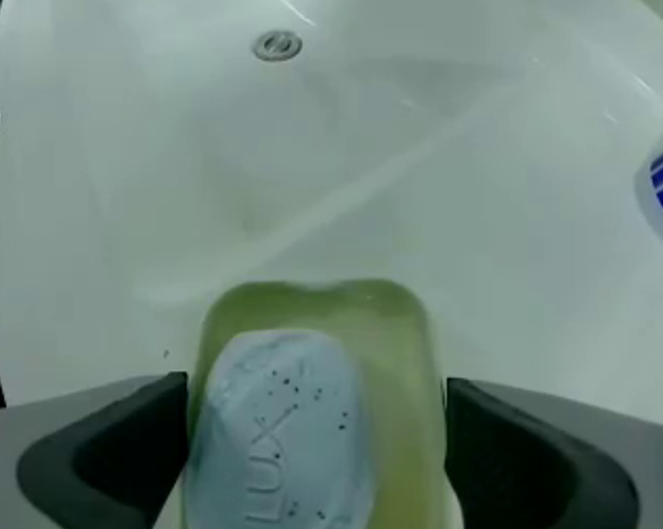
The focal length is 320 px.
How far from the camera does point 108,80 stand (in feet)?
1.019

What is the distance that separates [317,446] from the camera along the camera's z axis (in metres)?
0.076

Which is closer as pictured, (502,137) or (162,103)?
(502,137)

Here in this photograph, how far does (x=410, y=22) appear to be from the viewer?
26.6 cm

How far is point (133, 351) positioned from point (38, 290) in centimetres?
7.0

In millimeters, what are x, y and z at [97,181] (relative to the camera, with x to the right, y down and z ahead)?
(-225, -75, 253)

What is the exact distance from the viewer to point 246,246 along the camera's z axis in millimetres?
264

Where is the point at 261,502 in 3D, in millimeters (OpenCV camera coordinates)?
(-17, 62, 72)

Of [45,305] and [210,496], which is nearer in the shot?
[210,496]

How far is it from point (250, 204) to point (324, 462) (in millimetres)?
243

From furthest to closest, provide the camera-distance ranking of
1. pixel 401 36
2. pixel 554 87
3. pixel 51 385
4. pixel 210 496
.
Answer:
1. pixel 401 36
2. pixel 554 87
3. pixel 51 385
4. pixel 210 496

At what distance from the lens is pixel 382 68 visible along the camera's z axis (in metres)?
0.316

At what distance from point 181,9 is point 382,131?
1.263 feet

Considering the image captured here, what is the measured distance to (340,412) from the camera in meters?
0.080

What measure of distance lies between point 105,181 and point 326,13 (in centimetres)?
33.6

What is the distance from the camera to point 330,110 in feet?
1.051

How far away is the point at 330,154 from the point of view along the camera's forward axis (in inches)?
11.92
